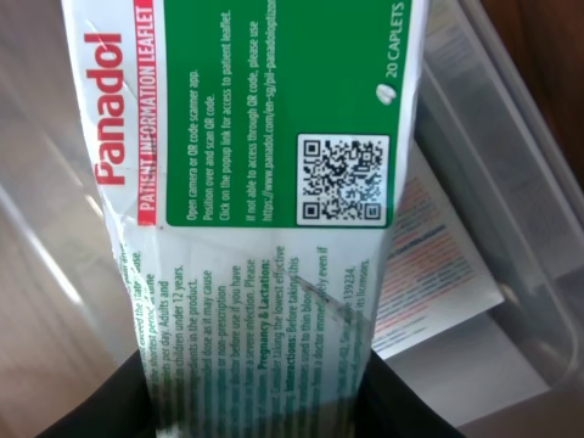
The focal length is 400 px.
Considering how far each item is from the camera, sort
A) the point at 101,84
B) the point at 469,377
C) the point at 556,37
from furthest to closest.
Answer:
the point at 469,377
the point at 556,37
the point at 101,84

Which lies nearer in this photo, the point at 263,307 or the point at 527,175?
the point at 263,307

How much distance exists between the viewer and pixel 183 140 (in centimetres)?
5.7

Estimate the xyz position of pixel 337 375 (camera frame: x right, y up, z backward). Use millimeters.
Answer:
(8, -26, -68)

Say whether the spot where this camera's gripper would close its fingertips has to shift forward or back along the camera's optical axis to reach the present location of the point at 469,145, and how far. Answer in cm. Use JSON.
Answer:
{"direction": "forward", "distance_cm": 9.8}

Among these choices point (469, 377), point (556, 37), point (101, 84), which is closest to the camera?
point (101, 84)

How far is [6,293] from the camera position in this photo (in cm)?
22.7

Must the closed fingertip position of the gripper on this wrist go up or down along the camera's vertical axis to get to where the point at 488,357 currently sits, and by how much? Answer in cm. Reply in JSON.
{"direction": "down", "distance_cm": 3.8}

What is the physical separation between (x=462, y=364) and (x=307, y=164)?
0.200 meters

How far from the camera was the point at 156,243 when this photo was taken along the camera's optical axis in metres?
0.060

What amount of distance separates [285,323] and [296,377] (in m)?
0.010

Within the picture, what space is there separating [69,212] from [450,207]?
200mm

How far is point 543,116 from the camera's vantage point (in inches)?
7.38

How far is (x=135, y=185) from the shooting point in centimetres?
5.8

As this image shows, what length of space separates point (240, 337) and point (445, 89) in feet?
0.543

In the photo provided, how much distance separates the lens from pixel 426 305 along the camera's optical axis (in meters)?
0.188

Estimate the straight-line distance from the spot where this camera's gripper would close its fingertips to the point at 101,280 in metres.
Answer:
0.162

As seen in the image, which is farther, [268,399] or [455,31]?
[455,31]

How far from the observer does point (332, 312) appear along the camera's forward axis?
0.211 ft

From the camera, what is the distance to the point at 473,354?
8.51 inches

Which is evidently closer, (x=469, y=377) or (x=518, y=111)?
(x=518, y=111)

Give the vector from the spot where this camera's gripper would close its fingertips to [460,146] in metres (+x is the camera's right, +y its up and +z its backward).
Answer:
(0.088, 0.068, -0.098)

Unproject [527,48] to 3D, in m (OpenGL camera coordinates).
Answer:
(0.102, 0.075, -0.181)

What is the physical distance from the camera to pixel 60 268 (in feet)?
0.724

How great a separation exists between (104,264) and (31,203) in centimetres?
5.5

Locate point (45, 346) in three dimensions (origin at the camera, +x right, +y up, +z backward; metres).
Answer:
(-0.155, -0.080, -0.234)

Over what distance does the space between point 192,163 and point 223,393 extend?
0.039m
